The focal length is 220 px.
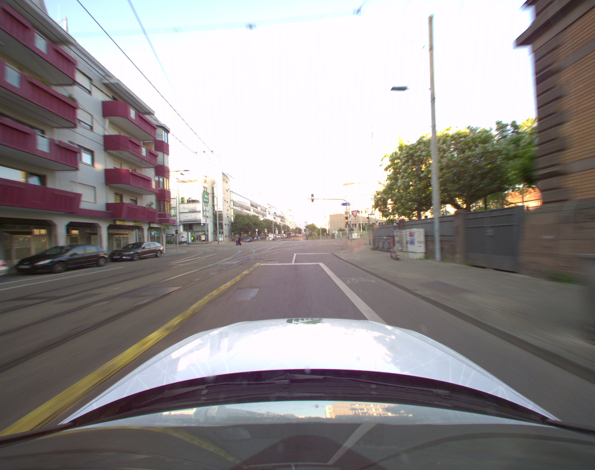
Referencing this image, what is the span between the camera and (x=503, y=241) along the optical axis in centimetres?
648

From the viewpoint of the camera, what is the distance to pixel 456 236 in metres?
8.16

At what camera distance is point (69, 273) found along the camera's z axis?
1276 centimetres

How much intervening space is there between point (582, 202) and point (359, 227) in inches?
2805

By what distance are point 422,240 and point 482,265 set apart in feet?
10.1

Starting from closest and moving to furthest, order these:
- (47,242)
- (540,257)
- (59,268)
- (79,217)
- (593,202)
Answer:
(593,202)
(540,257)
(59,268)
(79,217)
(47,242)

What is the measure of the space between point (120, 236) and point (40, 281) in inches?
669

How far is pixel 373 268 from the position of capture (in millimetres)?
9480

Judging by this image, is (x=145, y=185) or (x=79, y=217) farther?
(x=145, y=185)

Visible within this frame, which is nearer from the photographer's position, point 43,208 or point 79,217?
point 43,208

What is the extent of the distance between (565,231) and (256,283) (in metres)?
7.88

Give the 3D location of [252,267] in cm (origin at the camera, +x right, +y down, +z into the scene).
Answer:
(-251, 166, 1126)

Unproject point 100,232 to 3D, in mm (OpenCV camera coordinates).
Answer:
(-15977, -103, 17679)

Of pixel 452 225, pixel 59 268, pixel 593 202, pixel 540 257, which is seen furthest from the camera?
pixel 59 268

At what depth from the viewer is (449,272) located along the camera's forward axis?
22.9ft

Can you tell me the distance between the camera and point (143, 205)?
74.8 feet

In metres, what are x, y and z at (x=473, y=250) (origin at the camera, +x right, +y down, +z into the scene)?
(5.86, 0.58, 7.57)

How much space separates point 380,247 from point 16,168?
22.1 metres

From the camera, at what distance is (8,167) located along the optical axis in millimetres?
12043

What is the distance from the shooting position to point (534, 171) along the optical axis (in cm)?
561

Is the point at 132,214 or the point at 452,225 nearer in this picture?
the point at 452,225

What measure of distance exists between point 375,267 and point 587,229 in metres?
5.96

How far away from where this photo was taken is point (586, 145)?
15.4 ft
